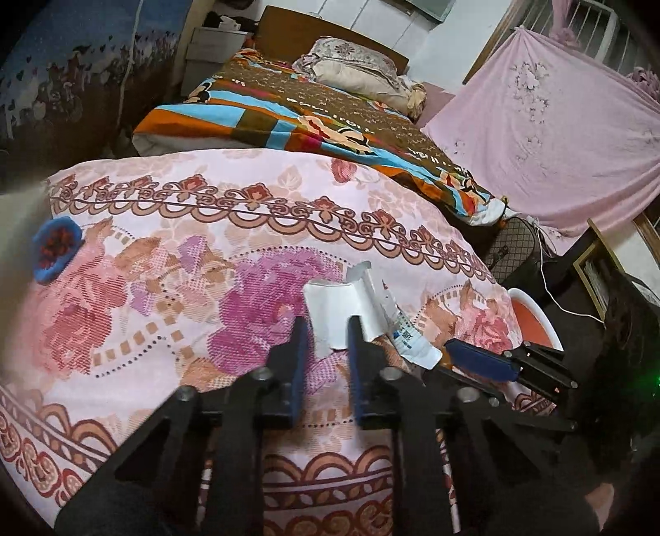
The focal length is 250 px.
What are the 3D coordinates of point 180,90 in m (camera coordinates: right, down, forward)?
(-1.121, -1.333, 1.389)

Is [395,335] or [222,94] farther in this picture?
[222,94]

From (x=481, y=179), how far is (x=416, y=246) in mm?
1383

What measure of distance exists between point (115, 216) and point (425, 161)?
107.2 cm

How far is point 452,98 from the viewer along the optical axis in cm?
142.5

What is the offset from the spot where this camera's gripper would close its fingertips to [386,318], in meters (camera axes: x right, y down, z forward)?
(0.035, -0.003, 0.010)

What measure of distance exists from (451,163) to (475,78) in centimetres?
85.0

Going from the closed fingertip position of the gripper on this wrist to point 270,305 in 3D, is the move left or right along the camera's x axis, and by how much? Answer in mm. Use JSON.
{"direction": "left", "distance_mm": 28}

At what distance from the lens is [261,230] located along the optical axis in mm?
146

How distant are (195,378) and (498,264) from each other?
99.3cm

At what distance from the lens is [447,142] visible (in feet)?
4.621

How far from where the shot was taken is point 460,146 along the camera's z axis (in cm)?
132.7

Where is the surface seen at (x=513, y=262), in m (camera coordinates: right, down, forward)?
(0.678, 0.000, 0.733)

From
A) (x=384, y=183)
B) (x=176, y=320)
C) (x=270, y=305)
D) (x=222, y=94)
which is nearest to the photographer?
(x=176, y=320)

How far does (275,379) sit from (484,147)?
1635 mm

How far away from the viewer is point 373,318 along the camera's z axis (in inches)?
5.41

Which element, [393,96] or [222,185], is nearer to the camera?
[222,185]

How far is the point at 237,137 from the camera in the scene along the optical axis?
41.0cm

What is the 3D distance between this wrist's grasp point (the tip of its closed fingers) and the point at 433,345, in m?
0.077

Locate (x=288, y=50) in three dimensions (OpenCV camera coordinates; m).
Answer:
(-0.320, -1.820, 1.596)

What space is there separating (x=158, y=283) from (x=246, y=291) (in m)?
0.047

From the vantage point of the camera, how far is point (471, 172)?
1260 millimetres

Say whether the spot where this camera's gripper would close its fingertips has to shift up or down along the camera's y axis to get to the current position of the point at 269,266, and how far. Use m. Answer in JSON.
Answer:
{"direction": "up", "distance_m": 0.032}

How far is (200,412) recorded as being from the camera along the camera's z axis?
0.063m

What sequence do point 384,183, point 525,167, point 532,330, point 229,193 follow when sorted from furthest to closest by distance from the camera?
point 525,167 > point 532,330 > point 384,183 > point 229,193

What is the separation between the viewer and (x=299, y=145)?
48.9cm
